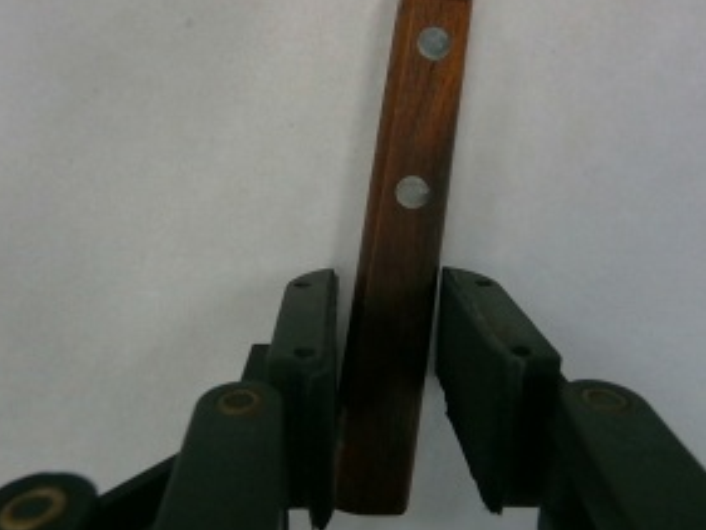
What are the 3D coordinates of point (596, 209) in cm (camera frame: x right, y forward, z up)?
(4.9, 11.0, 1.1)

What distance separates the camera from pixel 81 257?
0.347 feet

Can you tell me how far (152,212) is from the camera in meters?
0.106

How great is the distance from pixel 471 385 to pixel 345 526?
5.2 centimetres

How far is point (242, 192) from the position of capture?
4.20 inches

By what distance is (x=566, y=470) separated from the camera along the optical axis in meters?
0.062

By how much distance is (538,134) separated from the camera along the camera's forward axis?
0.109 meters

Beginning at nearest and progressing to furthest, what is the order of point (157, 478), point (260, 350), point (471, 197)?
point (157, 478)
point (260, 350)
point (471, 197)

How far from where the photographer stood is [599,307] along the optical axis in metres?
0.112

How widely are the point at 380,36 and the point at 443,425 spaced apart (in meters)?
0.079

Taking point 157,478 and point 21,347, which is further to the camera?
point 21,347

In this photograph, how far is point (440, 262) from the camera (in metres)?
0.101

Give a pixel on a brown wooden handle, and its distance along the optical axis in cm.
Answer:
(408,164), 9.0 cm

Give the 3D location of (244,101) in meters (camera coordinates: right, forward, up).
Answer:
(-0.021, 0.106, 0.032)

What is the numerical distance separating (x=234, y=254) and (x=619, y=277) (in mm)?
78

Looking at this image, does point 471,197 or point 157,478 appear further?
point 471,197

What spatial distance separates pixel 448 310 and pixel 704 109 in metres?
0.071

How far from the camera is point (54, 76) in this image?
10.4cm
